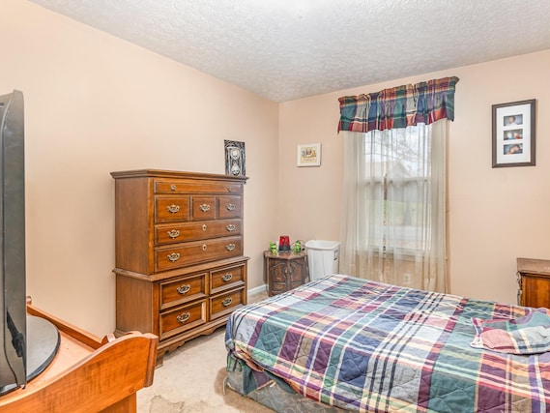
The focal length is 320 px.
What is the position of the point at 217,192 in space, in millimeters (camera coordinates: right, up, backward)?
(-503, 120, -2869)

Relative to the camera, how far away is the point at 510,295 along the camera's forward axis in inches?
118

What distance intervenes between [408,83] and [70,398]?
378 centimetres

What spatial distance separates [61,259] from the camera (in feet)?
7.89

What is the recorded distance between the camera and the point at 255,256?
13.7ft

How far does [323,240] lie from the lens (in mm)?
4142

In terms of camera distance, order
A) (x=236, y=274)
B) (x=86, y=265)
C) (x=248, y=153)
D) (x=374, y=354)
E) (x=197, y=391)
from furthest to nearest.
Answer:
(x=248, y=153) → (x=236, y=274) → (x=86, y=265) → (x=197, y=391) → (x=374, y=354)

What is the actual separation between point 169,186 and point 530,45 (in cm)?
328

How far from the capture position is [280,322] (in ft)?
6.05

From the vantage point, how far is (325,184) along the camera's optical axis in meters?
4.13

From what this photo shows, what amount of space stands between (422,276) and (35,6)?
13.1ft

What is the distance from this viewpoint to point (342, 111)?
152 inches

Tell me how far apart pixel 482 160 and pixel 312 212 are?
6.53 ft

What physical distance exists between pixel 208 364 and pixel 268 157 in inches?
105

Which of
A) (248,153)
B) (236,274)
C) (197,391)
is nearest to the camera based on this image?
(197,391)

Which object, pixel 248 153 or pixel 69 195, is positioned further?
pixel 248 153

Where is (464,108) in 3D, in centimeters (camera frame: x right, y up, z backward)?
(192, 99, -319)

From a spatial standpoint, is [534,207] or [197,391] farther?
[534,207]

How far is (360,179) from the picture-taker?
3.74 metres

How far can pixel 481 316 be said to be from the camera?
191cm

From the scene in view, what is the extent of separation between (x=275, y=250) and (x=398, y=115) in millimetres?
2091

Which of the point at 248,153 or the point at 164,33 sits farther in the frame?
the point at 248,153

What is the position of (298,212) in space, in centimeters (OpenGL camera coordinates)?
(32, -8, -437)
